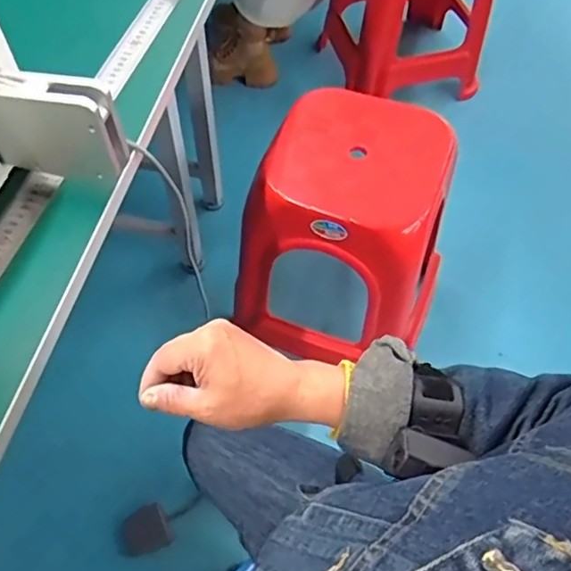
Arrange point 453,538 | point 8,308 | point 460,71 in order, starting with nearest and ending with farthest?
point 453,538 < point 8,308 < point 460,71

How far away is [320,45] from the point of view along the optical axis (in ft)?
6.259

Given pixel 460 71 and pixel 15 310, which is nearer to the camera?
pixel 15 310

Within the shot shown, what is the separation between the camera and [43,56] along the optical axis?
3.432 ft

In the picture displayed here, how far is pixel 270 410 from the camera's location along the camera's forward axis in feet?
1.194

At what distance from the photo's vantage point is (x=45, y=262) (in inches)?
21.17

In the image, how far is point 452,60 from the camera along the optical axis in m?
1.738

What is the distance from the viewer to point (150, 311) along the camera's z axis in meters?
1.319

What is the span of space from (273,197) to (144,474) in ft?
1.975

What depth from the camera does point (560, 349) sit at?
147.5cm

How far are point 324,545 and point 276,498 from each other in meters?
0.302

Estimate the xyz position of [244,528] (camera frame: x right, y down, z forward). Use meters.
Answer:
(-0.044, 0.262, 0.588)

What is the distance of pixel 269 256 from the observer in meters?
1.051

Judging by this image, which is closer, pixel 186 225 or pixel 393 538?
pixel 393 538

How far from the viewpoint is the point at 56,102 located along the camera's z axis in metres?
0.446

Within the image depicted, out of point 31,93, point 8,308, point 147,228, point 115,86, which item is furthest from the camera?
point 147,228

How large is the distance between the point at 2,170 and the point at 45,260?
0.090m

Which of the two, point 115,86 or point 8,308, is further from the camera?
point 115,86

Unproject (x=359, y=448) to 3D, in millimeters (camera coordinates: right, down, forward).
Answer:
(50, 111, 380)

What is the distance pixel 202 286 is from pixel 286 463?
0.876m

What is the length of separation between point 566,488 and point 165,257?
121.2 centimetres

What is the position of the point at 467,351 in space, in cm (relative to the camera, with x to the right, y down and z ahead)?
(46.2, 17.0, 145.3)

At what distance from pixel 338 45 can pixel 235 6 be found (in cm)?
33.2
